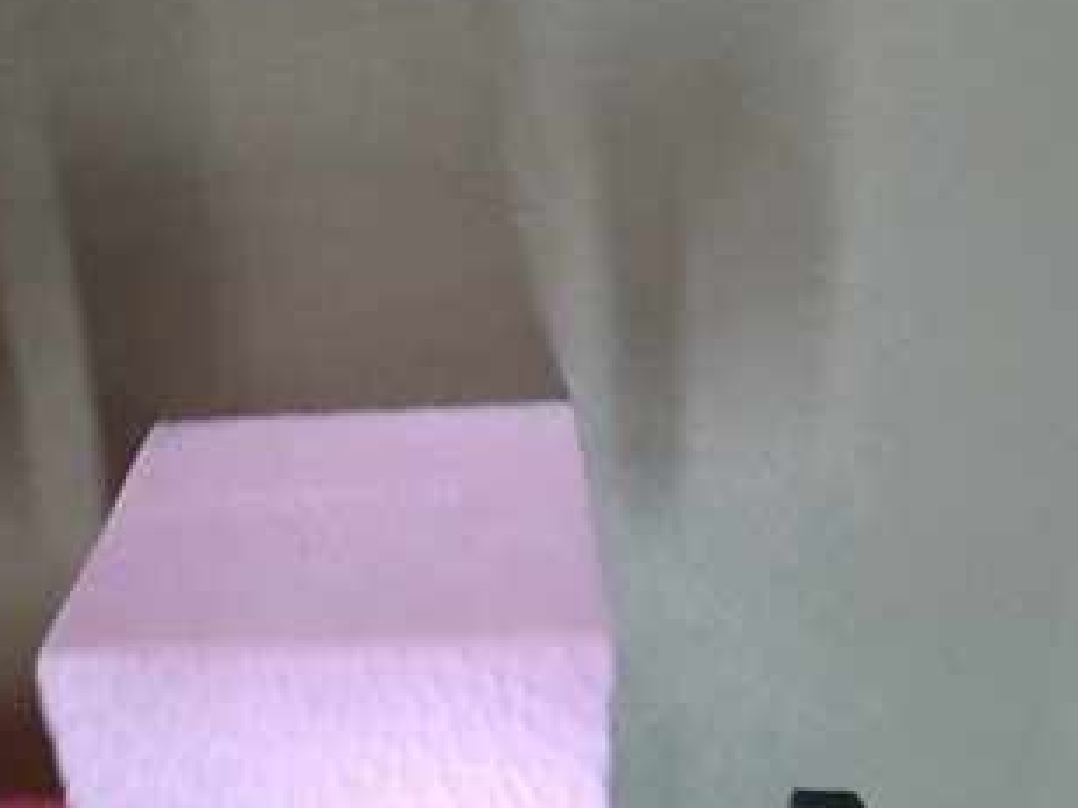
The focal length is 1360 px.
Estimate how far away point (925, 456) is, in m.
0.195
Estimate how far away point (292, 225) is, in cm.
18.2
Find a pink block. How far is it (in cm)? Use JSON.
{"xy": [341, 799], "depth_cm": 13.9}
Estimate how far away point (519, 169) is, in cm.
18.0
